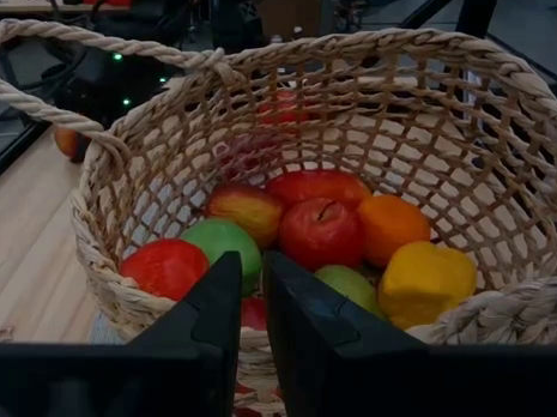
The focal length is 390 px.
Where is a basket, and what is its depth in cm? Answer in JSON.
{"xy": [443, 122], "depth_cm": 31.0}
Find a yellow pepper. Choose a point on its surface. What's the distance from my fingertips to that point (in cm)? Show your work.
Where the fingertips would meet: at (258, 274), depth ≈ 11.0 cm
Yellow pepper: at (430, 273), depth ≈ 29.6 cm
Ahead = object depth - fingertip depth = 29.6 - 11.0 = 18.6 cm
Right of the fingertips ≈ 15.0 cm
Down from the fingertips ≈ 3.3 cm
Total distance = sqrt(ahead^2 + right^2 + down^2) = sqrt(18.6^2 + 15.0^2 + 3.3^2) = 24.1 cm
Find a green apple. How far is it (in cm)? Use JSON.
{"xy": [215, 235], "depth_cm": 33.0}
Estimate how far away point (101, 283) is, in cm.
18.1
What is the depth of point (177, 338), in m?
0.06
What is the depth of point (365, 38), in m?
0.28
